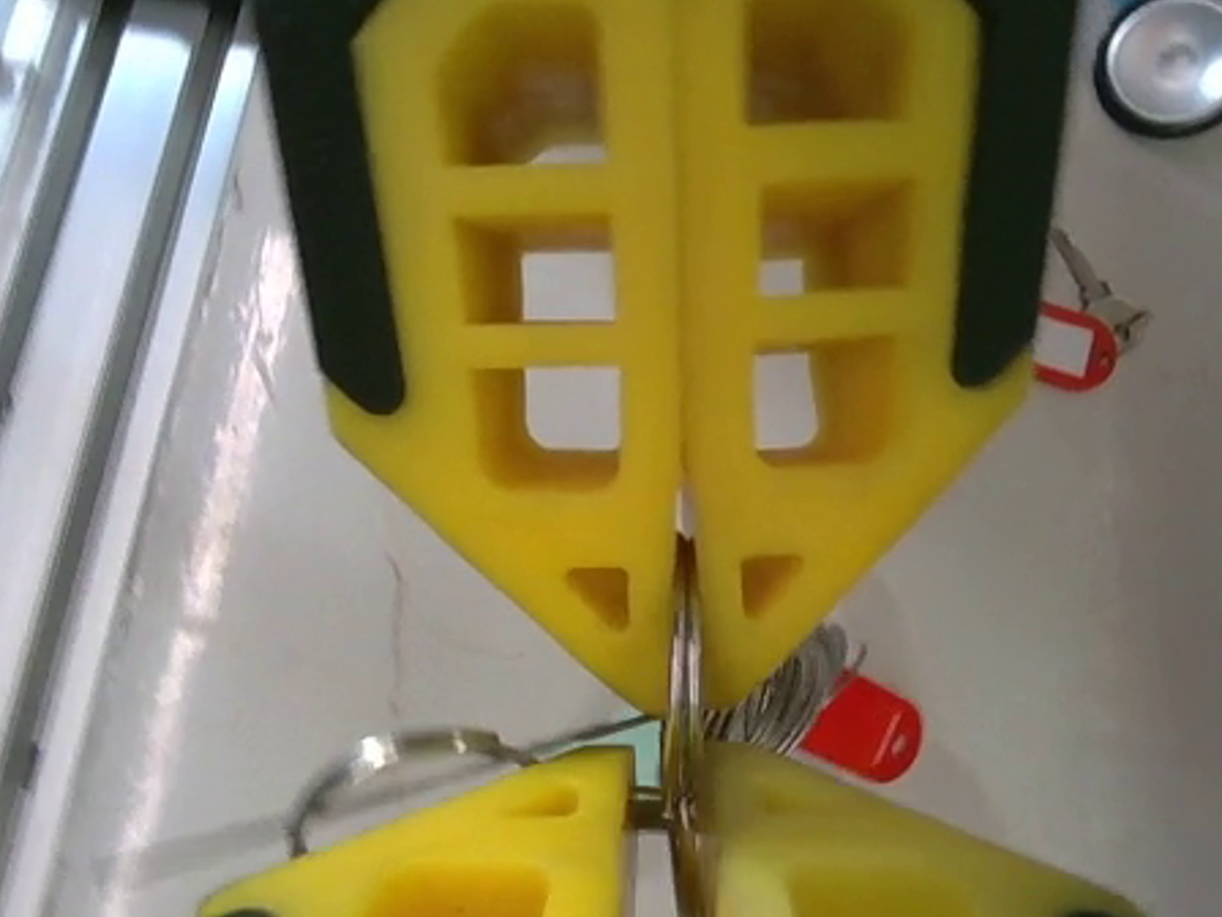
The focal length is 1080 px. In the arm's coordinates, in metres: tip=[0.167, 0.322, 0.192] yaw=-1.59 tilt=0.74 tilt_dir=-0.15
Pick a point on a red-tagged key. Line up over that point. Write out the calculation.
Red-tagged key: at (1076, 345)
Spot straight below the gripper: (580, 739)
Offset right in the image ≈ 0.136 m
Offset up in the image ≈ 0.106 m
Image right, in the arm's axes = (cos(yaw), sin(yaw)) = (cos(-1.59), sin(-1.59)) = (-0.019, -1.000)
Image up, in the arm's axes = (-sin(yaw), cos(yaw)) = (1.000, -0.019)
Move = offset right × image right + offset up × image up = 0.136 × (-0.019, -1.000) + 0.106 × (1.000, -0.019) = (0.103, -0.138) m
Target = tip + move = (0.167, 0.322) + (0.103, -0.138) = (0.270, 0.184) m
Length of the move = √(0.103² + (-0.138)²) = 0.172 m
Lined up before moving (within 0.02 m)? 0.172 ≥ 0.02, so no
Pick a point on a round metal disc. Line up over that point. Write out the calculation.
Round metal disc: at (1179, 66)
Spot straight below the gripper: (580, 739)
Offset right in the image ≈ 0.171 m
Offset up in the image ≈ 0.189 m
Image right, in the arm's axes = (cos(yaw), sin(yaw)) = (cos(-1.59), sin(-1.59)) = (-0.019, -1.000)
Image up, in the arm's axes = (-sin(yaw), cos(yaw)) = (1.000, -0.019)
Move = offset right × image right + offset up × image up = 0.171 × (-0.019, -1.000) + 0.189 × (1.000, -0.019) = (0.186, -0.175) m
Target = tip + move = (0.167, 0.322) + (0.186, -0.175) = (0.353, 0.147) m
Length of the move = √(0.186² + (-0.175)²) = 0.255 m
Lined up before moving (within 0.02 m)? 0.255 ≥ 0.02, so no
